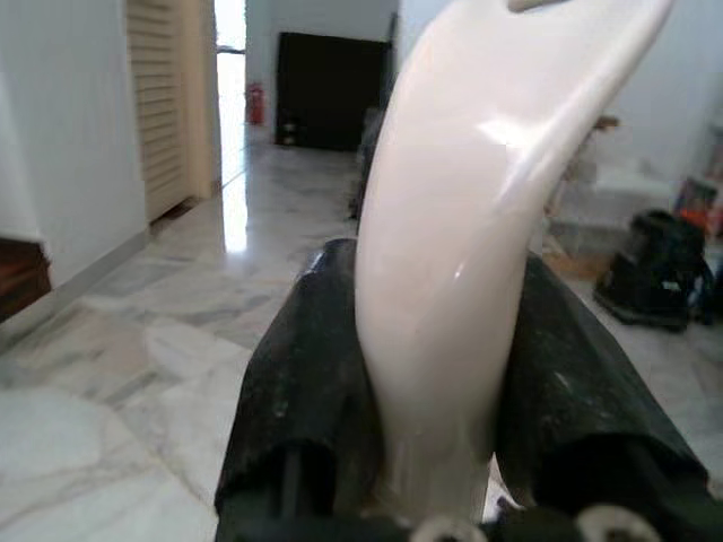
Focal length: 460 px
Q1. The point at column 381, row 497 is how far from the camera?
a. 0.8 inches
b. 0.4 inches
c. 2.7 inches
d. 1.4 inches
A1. c.

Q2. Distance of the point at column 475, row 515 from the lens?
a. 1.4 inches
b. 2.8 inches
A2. b.

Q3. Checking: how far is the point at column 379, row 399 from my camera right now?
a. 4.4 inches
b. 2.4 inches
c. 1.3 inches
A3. b.

